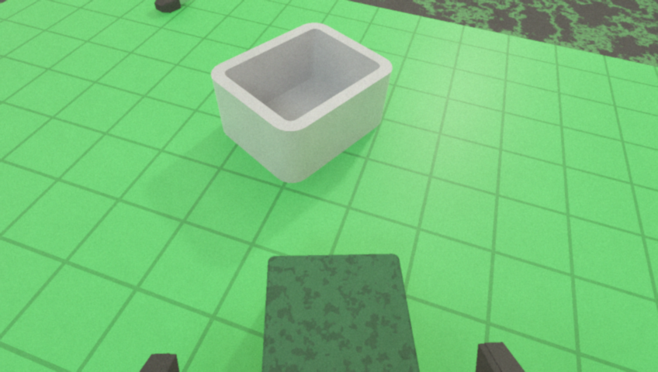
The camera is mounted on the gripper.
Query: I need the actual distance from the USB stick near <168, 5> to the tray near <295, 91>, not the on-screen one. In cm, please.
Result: 15.7
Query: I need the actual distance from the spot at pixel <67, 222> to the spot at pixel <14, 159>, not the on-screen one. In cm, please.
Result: 6.5
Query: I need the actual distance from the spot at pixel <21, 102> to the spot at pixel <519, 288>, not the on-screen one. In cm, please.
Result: 33.0
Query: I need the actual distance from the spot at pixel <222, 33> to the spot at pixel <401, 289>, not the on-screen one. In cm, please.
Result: 27.1
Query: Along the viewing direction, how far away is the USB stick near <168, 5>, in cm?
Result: 33.5
